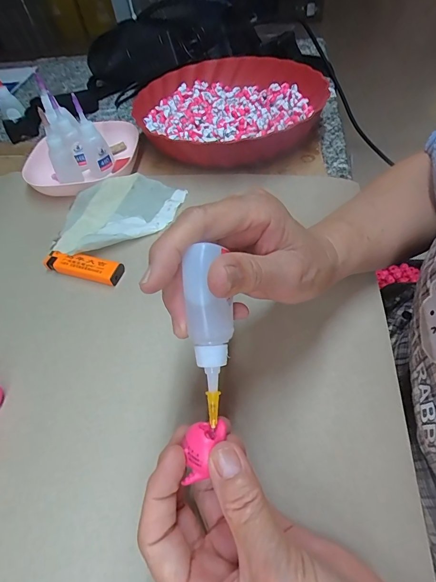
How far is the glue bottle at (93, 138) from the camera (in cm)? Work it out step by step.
Endpoints: (72, 93), (98, 178)
Actual size ≈ 10.4 cm
Size in the image = √((98 - 72)² + (178 - 93)²) = 89 px
Focal length ≈ 340 px
Distance = focal length × actual size / size in the image = 340 × 10.4 / 89 = 39.7 cm
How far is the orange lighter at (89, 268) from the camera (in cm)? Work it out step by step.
Endpoints: (45, 258), (122, 277)
Actual size ≈ 7.8 cm
Size in the image = √((122 - 45)² + (277 - 258)²) = 79 px
Distance = focal length × actual size / size in the image = 340 × 7.8 / 79 = 33.6 cm
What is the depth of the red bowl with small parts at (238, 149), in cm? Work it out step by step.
Endpoints: (134, 119), (331, 93)
Actual size ≈ 26.3 cm
Size in the image = √((331 - 134)² + (119 - 93)²) = 199 px
Distance = focal length × actual size / size in the image = 340 × 26.3 / 199 = 44.9 cm
